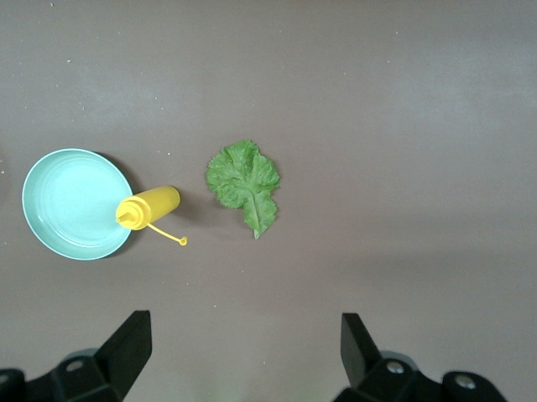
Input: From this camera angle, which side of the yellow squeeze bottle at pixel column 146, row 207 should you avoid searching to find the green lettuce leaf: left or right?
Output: left
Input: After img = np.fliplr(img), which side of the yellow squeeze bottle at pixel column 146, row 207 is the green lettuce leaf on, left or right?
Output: left
